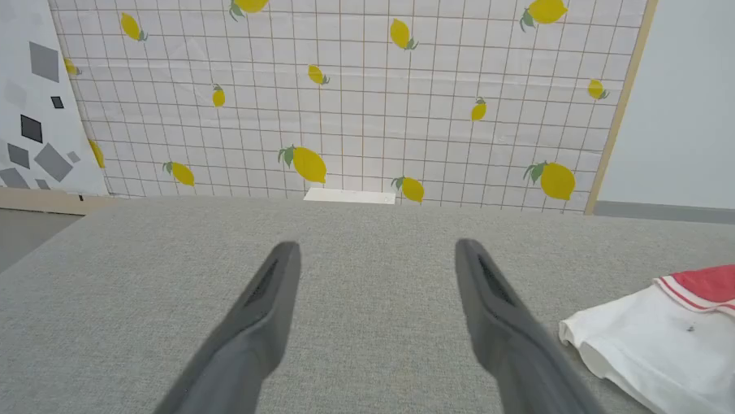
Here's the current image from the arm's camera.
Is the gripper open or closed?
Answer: It is open.
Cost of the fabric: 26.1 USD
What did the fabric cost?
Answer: The fabric cost 26.1 USD.
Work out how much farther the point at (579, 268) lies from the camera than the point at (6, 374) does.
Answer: roughly 10 cm
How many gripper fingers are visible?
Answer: Two fingers.
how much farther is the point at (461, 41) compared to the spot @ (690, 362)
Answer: roughly 58 cm
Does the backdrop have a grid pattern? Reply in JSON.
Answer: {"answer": "yes"}
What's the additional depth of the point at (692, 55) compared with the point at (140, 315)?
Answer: roughly 65 cm
